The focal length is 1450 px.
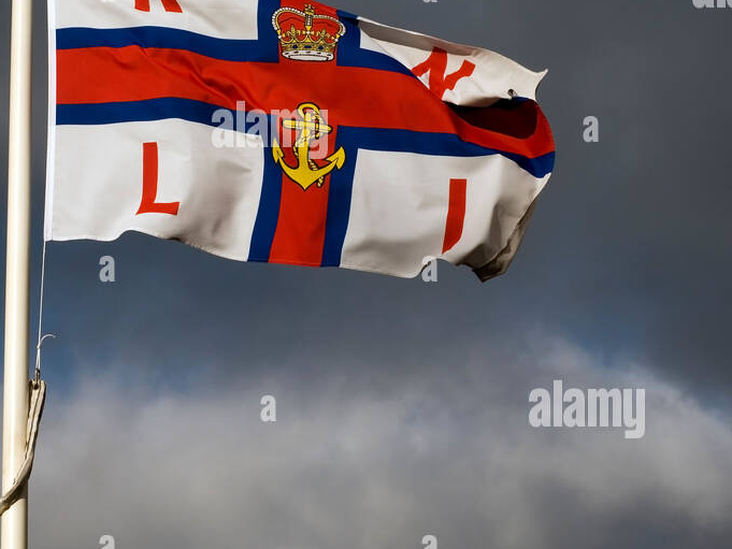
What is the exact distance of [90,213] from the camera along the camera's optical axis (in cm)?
1358

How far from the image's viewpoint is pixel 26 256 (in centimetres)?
1272

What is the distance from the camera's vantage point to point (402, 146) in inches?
650

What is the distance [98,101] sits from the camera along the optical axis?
550 inches

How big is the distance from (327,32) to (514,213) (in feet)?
10.5

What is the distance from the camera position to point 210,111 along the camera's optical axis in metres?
15.0

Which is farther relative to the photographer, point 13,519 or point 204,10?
point 204,10

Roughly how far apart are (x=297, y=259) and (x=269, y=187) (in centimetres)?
83

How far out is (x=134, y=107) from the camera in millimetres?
14165

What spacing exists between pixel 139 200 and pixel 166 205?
11.4 inches

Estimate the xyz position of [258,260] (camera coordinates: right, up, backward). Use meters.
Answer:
(-1.10, 0.14, -14.93)

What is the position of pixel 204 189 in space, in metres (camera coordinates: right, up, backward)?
(-1.61, 0.85, -14.51)

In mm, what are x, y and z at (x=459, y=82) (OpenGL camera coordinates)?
(1124, 2308, -17453)

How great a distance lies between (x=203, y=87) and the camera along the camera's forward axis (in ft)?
49.4

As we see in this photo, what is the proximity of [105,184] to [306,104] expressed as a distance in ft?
10.2

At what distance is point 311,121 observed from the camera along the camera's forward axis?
52.1 feet

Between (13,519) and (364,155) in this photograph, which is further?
(364,155)

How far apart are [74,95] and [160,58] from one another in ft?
3.95

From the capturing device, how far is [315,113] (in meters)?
16.0

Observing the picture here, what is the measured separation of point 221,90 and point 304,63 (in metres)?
1.26

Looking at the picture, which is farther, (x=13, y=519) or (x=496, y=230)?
(x=496, y=230)
